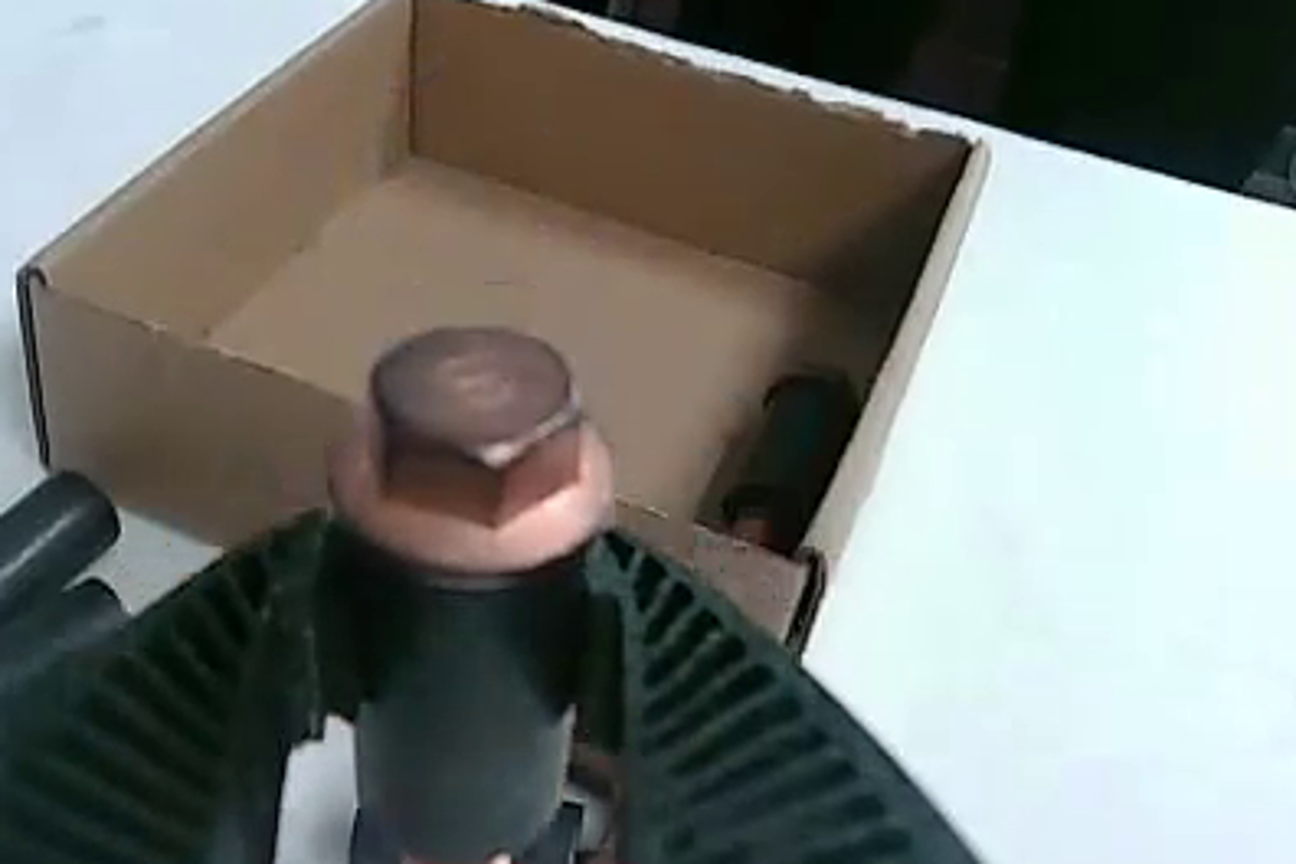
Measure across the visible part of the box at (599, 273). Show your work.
Actual size ≈ 18.3 cm
Edge pixels: (34, 257), (944, 283)
Size in pixels = √((944 − 34)² + (283 − 257)²) = 910 px
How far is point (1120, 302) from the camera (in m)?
0.40
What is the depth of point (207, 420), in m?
0.27
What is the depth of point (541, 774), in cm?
13.3
